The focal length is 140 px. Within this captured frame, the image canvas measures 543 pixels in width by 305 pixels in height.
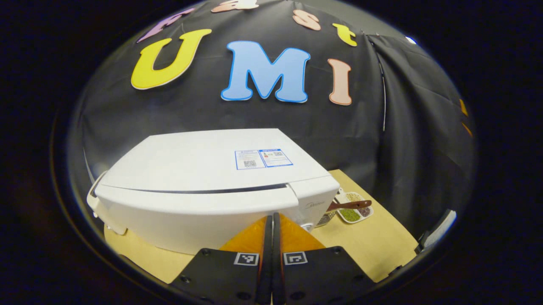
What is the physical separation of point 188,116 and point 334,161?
0.757 metres

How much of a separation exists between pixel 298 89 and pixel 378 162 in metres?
0.740

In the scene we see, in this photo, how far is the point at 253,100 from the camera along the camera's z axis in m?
0.480

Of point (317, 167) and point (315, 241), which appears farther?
point (317, 167)

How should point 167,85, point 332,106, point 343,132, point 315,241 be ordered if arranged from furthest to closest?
1. point 343,132
2. point 332,106
3. point 167,85
4. point 315,241

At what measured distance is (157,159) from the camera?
0.640ft

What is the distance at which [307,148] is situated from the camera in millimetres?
641

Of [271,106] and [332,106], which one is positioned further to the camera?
[332,106]

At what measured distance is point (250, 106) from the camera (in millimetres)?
489

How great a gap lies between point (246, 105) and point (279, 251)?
20.21 inches

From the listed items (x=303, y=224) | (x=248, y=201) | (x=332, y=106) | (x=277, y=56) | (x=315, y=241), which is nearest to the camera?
(x=315, y=241)

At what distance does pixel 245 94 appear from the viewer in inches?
18.09

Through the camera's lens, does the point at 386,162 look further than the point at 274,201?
Yes

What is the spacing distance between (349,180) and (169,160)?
740 millimetres

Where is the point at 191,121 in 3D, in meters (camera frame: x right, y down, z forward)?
(-0.298, -0.142, 0.431)

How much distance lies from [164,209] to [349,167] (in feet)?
2.929

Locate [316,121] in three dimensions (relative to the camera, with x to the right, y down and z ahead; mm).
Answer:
(217, -183, 601)

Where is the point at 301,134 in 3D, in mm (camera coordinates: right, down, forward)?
(142, -106, 608)

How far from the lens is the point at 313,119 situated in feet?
1.949

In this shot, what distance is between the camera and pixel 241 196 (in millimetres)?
147

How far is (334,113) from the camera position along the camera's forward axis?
609mm

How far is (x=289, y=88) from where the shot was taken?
0.495m

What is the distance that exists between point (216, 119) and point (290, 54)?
44.5 cm
